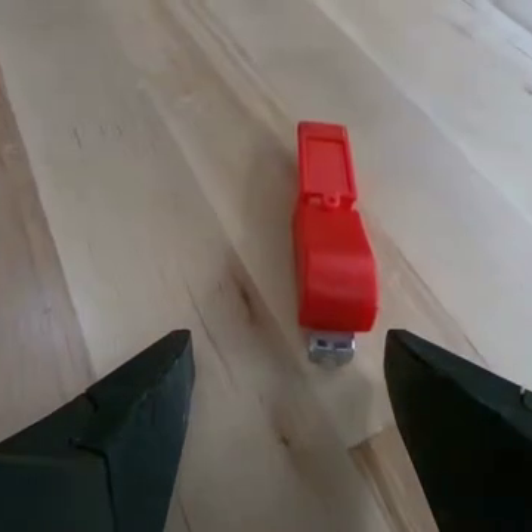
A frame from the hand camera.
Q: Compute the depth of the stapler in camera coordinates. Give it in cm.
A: about 11.0 centimetres
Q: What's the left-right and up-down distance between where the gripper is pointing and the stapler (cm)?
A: 0.8 centimetres to the right, 2.0 centimetres up
